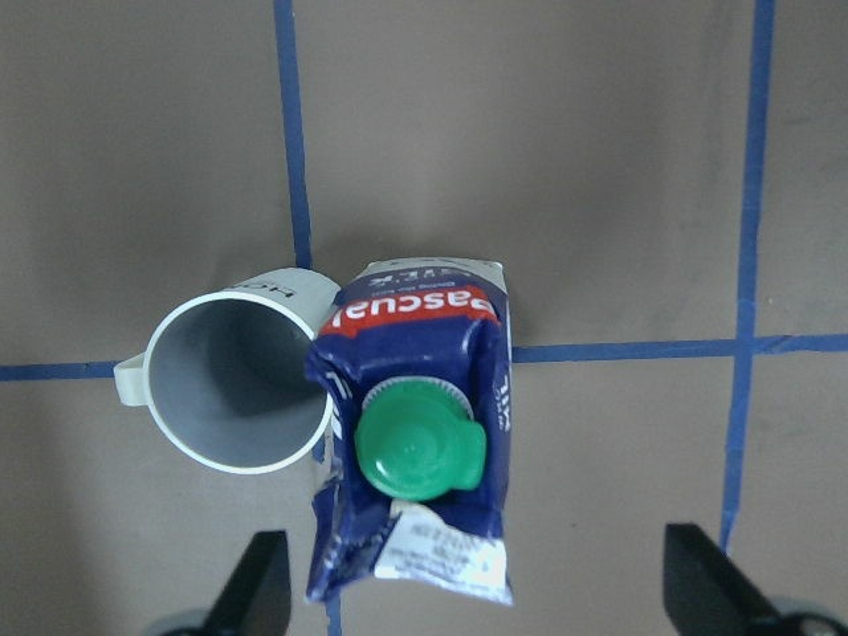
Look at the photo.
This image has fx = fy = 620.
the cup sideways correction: 12 centimeters left
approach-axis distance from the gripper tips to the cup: 16 centimeters
